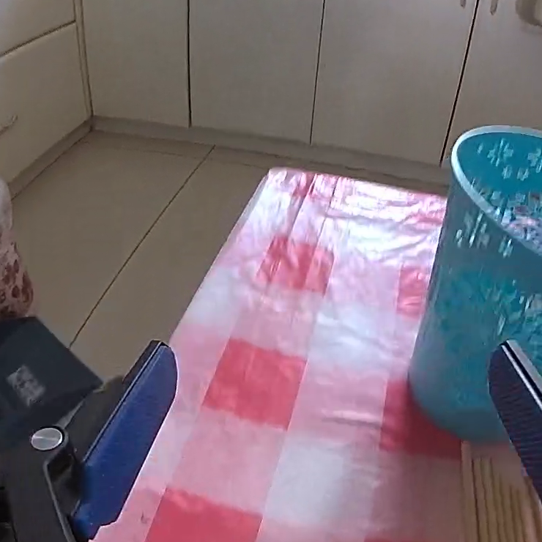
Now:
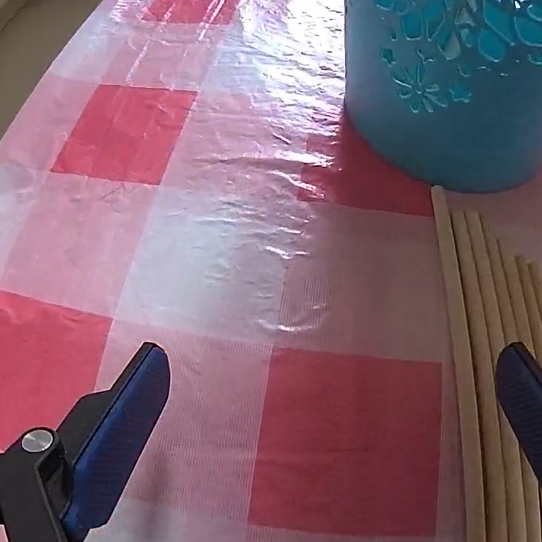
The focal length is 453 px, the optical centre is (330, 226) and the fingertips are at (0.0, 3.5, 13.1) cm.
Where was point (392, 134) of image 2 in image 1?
[439, 408]
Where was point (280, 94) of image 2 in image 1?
[365, 368]
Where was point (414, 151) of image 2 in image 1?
[453, 422]
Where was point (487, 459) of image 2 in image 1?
out of view
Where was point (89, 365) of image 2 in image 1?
out of view
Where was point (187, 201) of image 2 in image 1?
[307, 443]
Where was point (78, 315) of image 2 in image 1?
[235, 511]
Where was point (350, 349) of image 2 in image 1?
[408, 539]
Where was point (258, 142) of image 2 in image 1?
[351, 405]
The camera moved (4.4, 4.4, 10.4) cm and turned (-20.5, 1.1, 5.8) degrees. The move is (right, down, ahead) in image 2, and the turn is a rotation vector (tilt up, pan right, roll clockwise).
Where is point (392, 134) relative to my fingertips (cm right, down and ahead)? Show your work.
Match in image 1: (439, 408)
Lens distortion: too large to triangulate
Depth ~ 16.5 cm
Right of the camera = (x - centre x) * depth / focal length = (392 - 330) * 16.5 / 453 = 2.3 cm
Down from the camera = (y - centre y) * depth / focal length = (134 - 226) * 16.5 / 453 = -3.4 cm
From the fingertips = (right, down, depth) - fingertips = (2.3, -3.4, 16.5) - (0.0, 3.5, 13.1) = (2.3, -6.9, 3.4) cm
Between the fingers? no
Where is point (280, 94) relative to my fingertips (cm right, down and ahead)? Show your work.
Match in image 1: (365, 368)
Lens distortion: too large to triangulate
Depth ~ 19.7 cm
Right of the camera ~ -2.2 cm
Down from the camera ~ -5.9 cm
From the fingertips = (right, down, depth) - fingertips = (-2.2, -5.9, 19.7) - (0.0, 3.5, 13.1) = (-2.2, -9.4, 6.6) cm
Between the fingers? no
